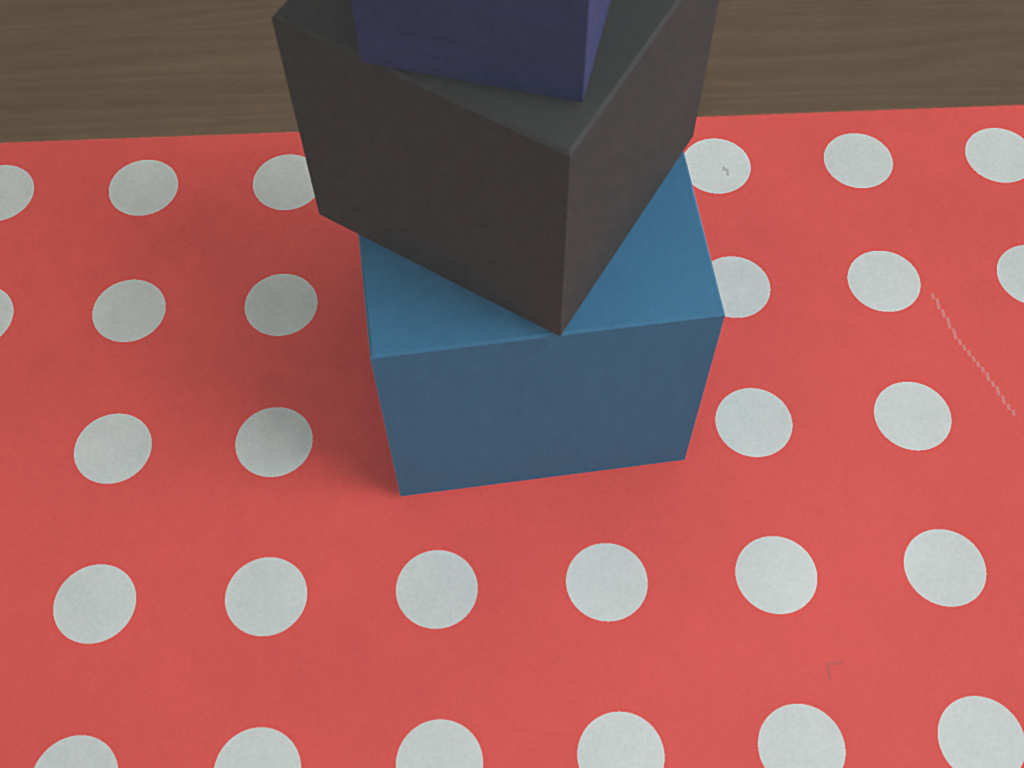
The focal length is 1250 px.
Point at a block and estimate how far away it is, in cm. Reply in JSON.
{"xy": [497, 153], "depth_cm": 16.1}
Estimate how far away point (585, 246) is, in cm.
18.0
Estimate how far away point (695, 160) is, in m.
0.277
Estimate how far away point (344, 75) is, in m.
0.166
